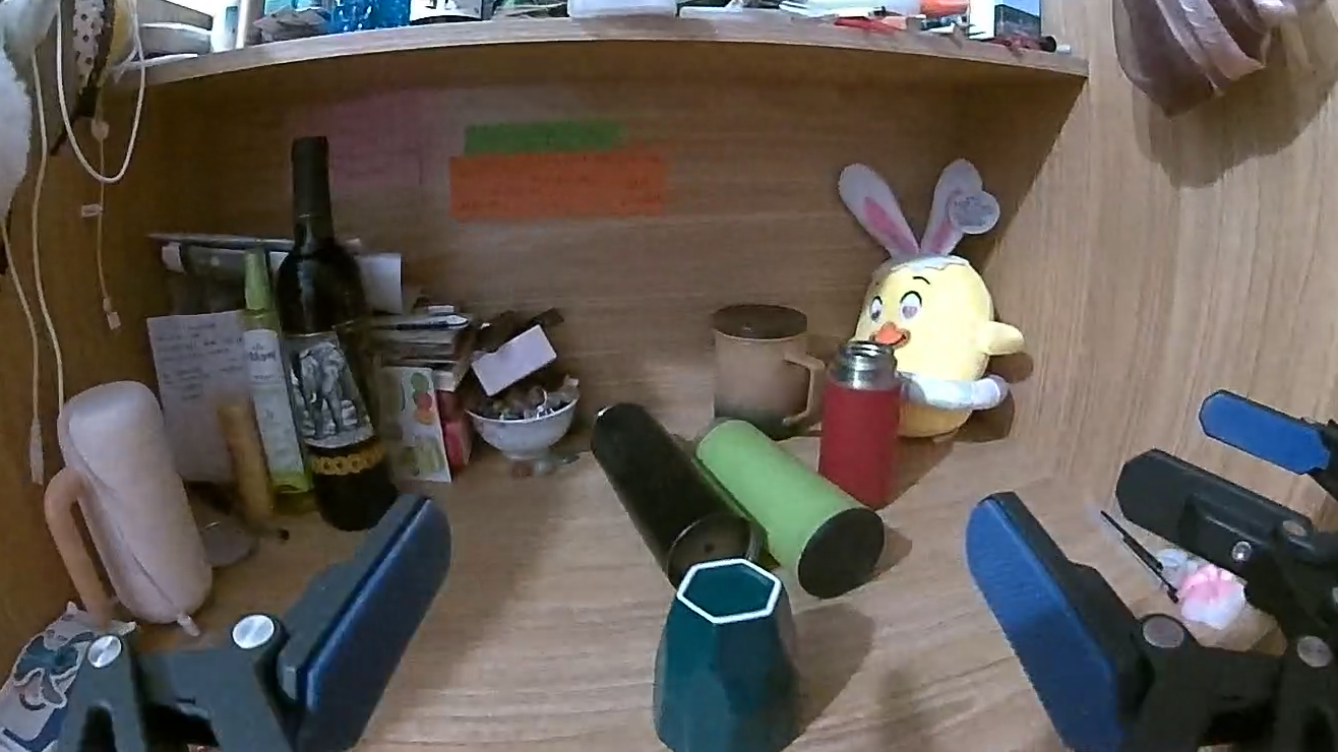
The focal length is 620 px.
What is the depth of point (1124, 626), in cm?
6.5
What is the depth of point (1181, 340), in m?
0.36
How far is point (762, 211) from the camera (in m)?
0.63
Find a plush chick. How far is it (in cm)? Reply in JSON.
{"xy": [926, 309], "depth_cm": 54.9}
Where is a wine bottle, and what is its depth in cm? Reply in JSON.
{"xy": [316, 286], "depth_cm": 37.2}
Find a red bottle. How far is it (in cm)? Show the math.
Position in the image: (864, 391)
Edge pixels: (821, 421), (896, 426)
Span in pixels = √((896 − 821)² + (426 − 421)²) = 75 px
True span ≈ 5.8 cm
Depth = focal length × true span ÷ span in pixels = 620 × 5.8 ÷ 75 = 47.9 cm
